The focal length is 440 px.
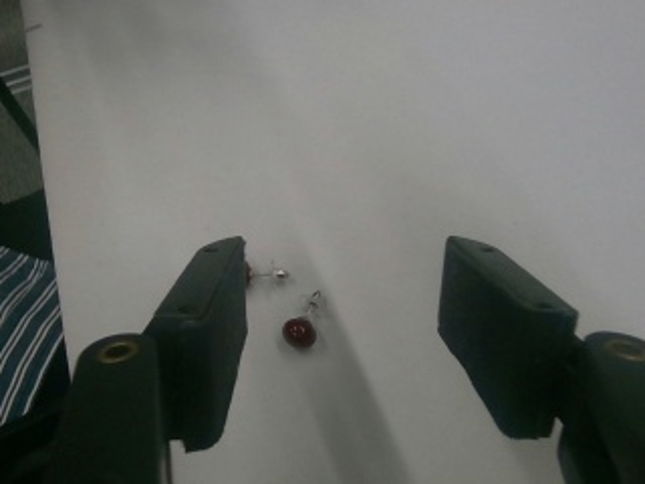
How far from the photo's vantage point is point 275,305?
0.154 meters

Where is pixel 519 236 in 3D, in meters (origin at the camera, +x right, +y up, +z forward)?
(0.072, 0.002, 0.165)

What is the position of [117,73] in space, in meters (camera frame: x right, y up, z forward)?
(-0.095, 0.078, 0.198)

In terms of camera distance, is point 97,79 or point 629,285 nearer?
point 629,285

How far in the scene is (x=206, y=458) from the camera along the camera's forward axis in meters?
0.134

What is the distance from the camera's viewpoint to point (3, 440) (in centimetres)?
5.8

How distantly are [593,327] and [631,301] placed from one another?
1.7 cm

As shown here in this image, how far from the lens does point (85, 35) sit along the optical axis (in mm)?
208

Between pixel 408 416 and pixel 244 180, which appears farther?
pixel 244 180

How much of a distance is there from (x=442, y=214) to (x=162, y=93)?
0.434ft

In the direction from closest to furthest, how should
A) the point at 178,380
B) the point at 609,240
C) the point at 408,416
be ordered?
1. the point at 178,380
2. the point at 408,416
3. the point at 609,240

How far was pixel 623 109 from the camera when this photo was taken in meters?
0.187

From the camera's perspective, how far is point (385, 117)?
187mm

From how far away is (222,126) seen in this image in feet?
0.609

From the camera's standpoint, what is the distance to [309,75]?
197 millimetres

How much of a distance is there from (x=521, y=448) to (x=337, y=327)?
66mm

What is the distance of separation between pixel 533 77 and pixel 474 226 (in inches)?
3.14

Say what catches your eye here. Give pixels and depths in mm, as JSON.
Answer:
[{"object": "dark red bead", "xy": [299, 331], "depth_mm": 147}]
